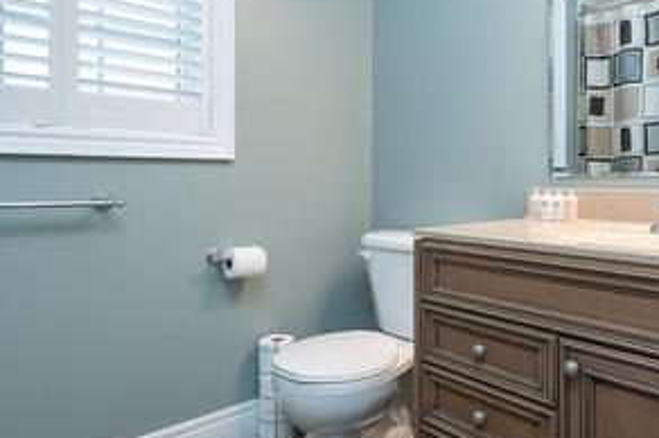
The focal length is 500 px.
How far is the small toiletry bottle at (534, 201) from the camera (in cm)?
163.3
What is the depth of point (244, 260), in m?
1.795
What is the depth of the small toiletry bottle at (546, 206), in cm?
157.4
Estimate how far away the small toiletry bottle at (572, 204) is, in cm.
155.7
